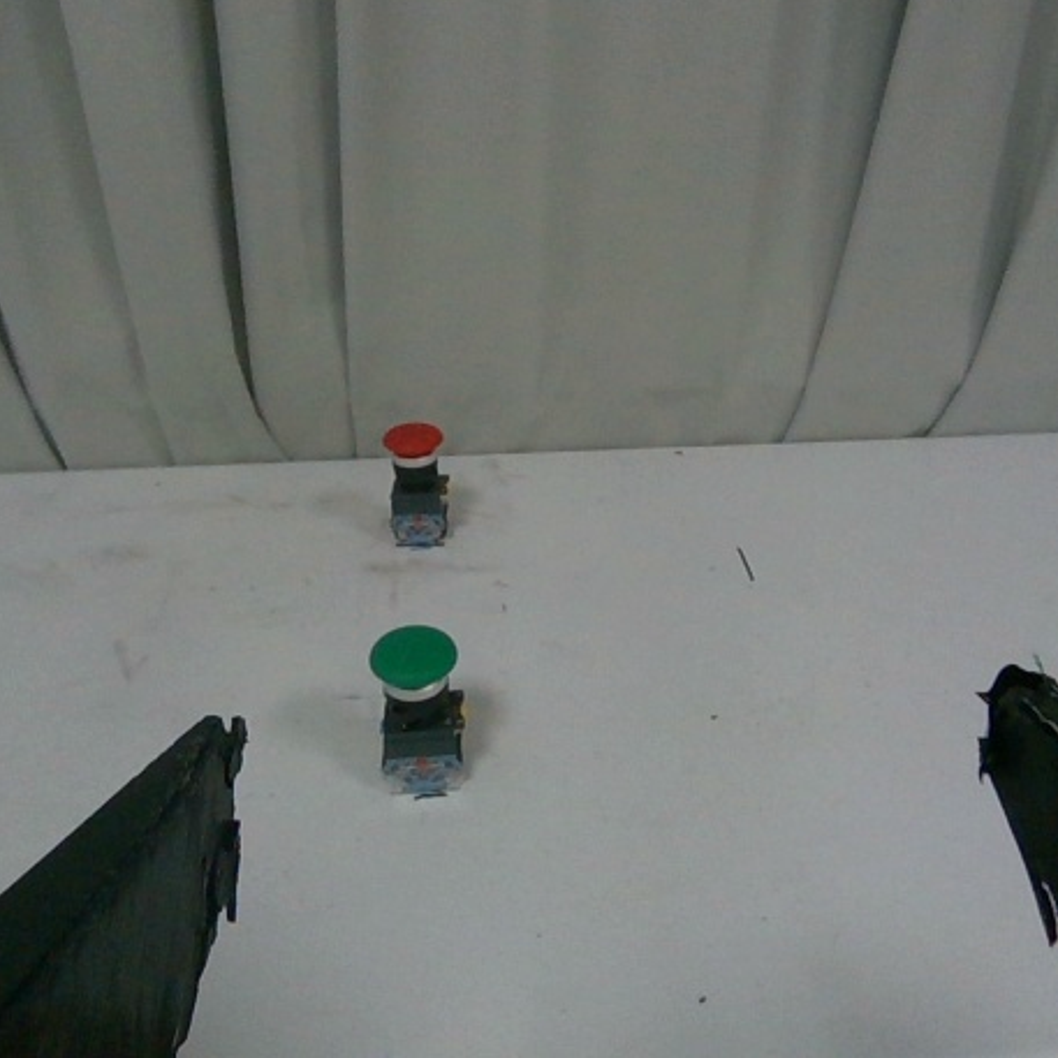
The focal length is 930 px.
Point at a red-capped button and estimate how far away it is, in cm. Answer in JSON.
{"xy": [415, 438], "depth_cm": 57.9}
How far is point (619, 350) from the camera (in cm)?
65.8
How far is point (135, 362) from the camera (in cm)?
65.4
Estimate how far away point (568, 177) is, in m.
0.583
